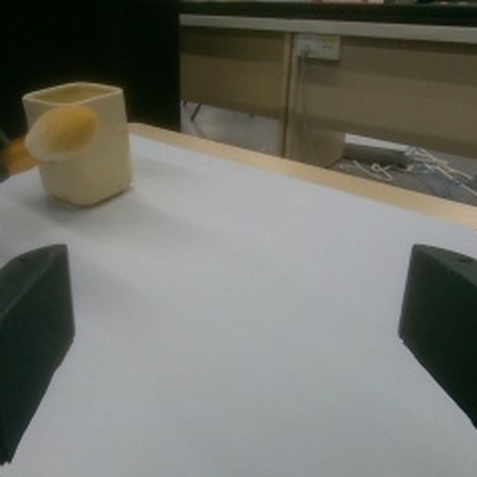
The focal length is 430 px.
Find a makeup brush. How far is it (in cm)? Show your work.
Position in the image: (60, 134)
Endpoints: (38, 120), (58, 159)
Apparent size = √((58 - 38)² + (159 - 120)²) = 44 px
Actual size ≈ 3.0 cm
Depth = focal length × actual size / apparent size = 430 × 3.0 / 44 = 29.3 cm
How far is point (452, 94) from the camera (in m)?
1.41
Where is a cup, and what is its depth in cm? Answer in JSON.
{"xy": [86, 175], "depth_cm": 43.2}
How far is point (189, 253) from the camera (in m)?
0.37
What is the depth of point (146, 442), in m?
0.22
